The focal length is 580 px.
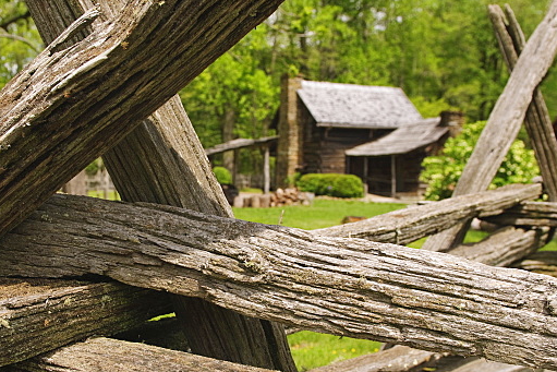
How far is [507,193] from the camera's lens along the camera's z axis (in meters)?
3.38

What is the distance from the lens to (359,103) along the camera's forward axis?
3055 centimetres

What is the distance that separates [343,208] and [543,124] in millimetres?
5071

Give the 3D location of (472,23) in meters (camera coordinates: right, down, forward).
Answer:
(10.70, -9.01, 35.71)

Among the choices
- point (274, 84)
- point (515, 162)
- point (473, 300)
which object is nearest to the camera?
point (473, 300)

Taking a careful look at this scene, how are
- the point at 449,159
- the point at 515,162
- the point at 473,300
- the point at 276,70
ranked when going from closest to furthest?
1. the point at 473,300
2. the point at 515,162
3. the point at 449,159
4. the point at 276,70

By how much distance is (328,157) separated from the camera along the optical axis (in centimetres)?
2981

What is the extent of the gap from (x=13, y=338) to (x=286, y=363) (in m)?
0.86

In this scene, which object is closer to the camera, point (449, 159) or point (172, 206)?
point (172, 206)

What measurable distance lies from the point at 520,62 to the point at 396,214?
77.2 inches

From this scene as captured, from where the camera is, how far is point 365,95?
102ft

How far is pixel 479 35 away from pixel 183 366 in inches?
1481

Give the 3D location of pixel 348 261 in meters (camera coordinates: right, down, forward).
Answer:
(0.17, 0.19, 1.46)

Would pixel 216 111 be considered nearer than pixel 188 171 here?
No

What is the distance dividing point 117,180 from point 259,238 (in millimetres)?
472

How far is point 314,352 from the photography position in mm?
4650

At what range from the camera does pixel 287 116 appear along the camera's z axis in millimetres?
29031

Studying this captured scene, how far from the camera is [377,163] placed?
98.2ft

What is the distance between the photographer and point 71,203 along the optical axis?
1.53 m

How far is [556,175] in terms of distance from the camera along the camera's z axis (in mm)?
4246

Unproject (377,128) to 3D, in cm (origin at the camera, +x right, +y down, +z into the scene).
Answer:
(469, -272, 2977)

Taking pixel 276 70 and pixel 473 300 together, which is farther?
pixel 276 70

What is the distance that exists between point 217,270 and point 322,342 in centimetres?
395
